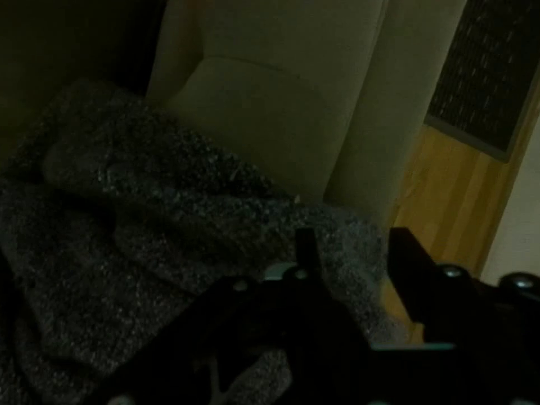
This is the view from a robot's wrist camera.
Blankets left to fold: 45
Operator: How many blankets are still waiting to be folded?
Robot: 45 blankets
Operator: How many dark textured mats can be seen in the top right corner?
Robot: One
Operator: Is pixel (x=476, y=57) at less than 230 cm from the camera? Write 1 for yes and 0 for no.
Robot: 1
Operator: Compared with pixel (x=517, y=205), is the bare armrest at (x=278, y=112) farther from the camera? Write 1 for yes and 0 for no.
Robot: 0
Operator: how far between the bare armrest at (x=278, y=112) and the blanket at (x=87, y=253)
[cm]
Robot: Around 13.2 cm.
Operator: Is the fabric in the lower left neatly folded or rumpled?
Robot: Rumpled
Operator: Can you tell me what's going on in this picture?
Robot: A dim view from above shows a dark, speckled grey blanket lying on a beige upholstered seat, with a black gripper in front and a wooden floor and dark mat off to the right.
